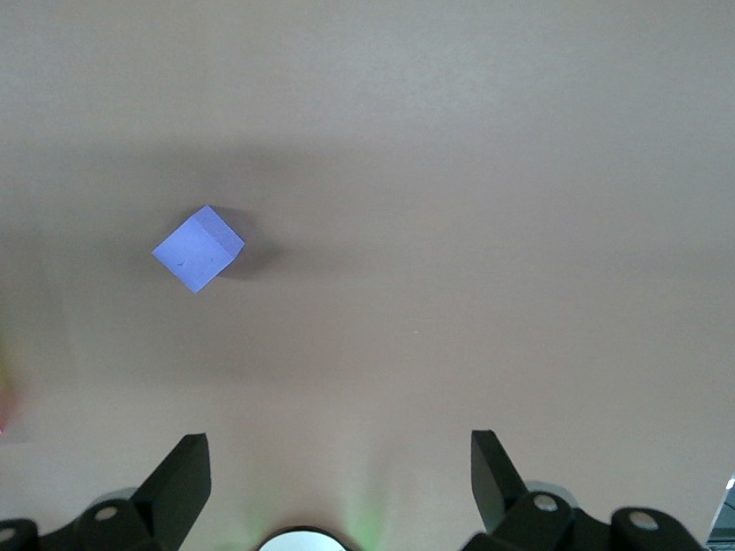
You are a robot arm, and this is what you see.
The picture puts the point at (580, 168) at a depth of 19.9 inches.
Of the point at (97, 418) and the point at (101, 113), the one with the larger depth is the point at (97, 418).
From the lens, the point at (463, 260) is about 21.2 inches away.
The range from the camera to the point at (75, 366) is 21.9 inches.
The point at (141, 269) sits 20.3 inches from the camera.
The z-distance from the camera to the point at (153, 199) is 19.3 inches.
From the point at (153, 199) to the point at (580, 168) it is 19.0 inches.
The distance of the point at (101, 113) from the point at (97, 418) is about 15.4 inches.
